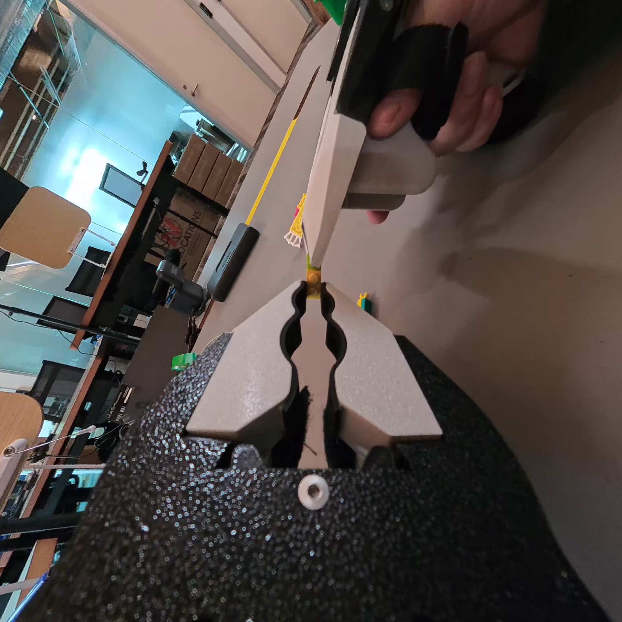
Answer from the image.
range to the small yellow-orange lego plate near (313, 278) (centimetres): 13.7
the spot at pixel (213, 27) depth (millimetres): 3248
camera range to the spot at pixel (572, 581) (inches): 1.7
